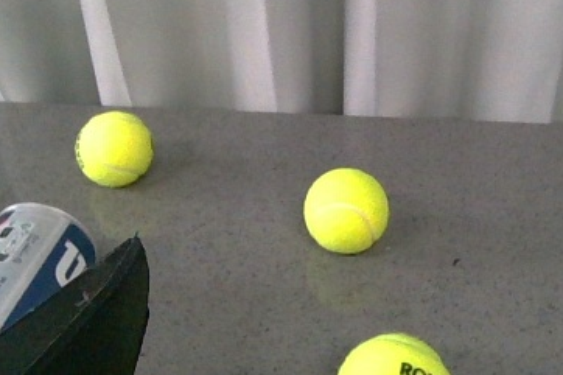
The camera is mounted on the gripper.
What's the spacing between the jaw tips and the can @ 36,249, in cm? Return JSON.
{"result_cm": 38.2}
